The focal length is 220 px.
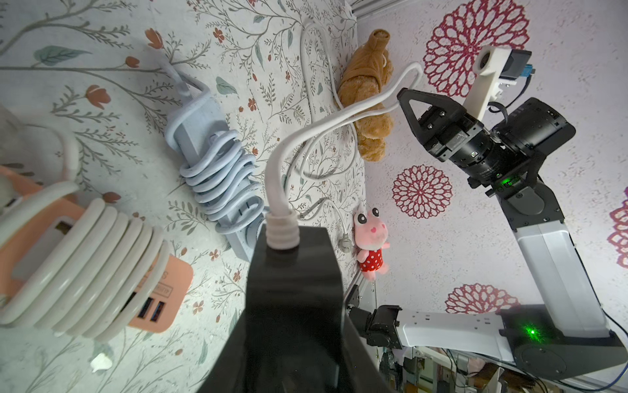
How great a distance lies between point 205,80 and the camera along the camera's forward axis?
22.9cm

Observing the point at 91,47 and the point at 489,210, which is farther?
the point at 489,210

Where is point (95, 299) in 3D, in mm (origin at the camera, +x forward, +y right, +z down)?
(117, -108, 52)

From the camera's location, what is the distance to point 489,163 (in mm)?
323

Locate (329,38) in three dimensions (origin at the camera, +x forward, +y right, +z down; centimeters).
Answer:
(44.5, 6.3, -29.7)

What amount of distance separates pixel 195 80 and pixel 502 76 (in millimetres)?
400

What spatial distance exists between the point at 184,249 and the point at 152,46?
0.569 feet

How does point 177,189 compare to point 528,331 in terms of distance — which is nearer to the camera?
point 177,189

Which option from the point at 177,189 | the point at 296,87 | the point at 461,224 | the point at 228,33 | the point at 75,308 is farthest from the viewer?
the point at 461,224

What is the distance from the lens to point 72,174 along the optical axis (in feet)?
0.478

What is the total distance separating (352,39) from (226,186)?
52.2 centimetres

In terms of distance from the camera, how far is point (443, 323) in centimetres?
46.2

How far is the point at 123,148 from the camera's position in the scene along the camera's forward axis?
0.175m

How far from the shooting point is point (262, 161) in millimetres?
301

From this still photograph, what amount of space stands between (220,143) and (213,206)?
5.6cm

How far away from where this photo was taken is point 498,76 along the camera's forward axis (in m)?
0.307

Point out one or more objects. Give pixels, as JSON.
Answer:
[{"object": "strip", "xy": [292, 289]}]

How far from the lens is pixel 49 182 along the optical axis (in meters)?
0.143
